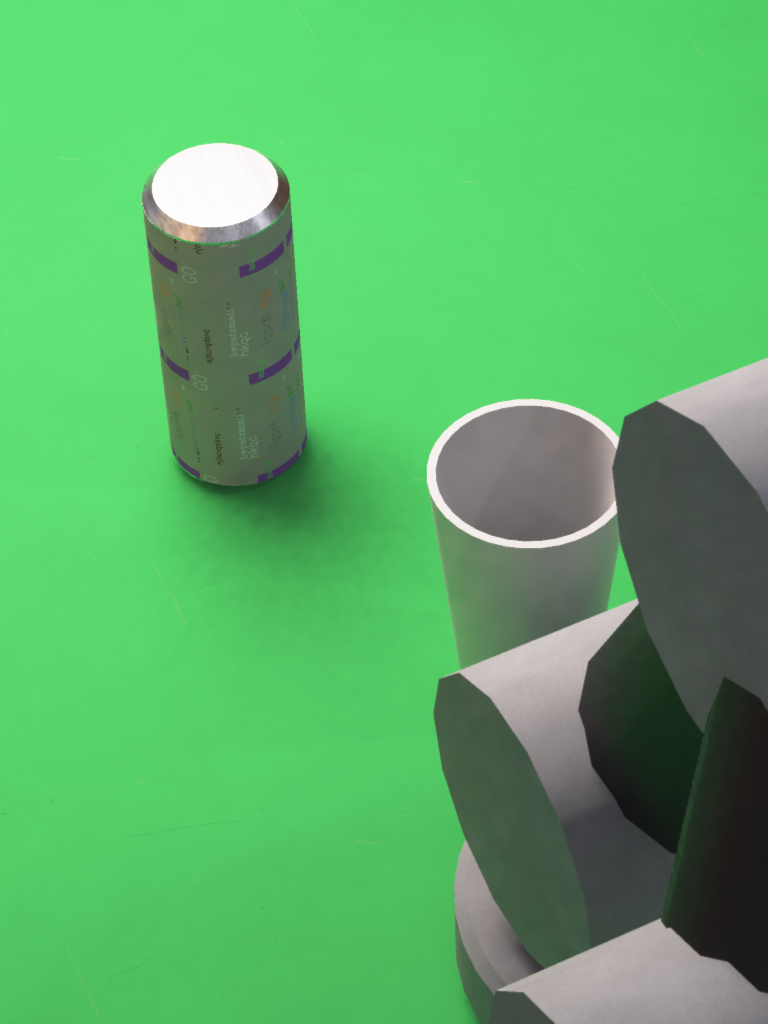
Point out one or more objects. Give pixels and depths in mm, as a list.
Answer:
- can (226, 313): 1104 mm

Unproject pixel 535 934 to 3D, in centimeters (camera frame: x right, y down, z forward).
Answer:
(4.7, 13.1, 95.4)

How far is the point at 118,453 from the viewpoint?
1.192 metres

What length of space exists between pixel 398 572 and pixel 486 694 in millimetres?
236

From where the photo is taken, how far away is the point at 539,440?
1.063m

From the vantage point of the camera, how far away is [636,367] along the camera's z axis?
1215 mm

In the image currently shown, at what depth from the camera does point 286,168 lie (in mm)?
1302

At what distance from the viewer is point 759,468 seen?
67.9 centimetres

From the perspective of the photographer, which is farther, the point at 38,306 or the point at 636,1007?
the point at 38,306

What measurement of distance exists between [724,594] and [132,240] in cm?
60.5

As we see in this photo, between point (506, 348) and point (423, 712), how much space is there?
0.619ft

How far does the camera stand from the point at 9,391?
3.991ft

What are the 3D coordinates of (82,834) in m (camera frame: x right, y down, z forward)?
(-0.105, 0.112, 1.068)

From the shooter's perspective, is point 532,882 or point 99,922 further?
point 99,922

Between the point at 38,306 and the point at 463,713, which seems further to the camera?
the point at 38,306

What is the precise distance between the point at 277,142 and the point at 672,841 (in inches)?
20.03

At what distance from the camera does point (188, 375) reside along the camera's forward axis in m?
1.133

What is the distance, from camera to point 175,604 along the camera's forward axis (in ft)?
3.734
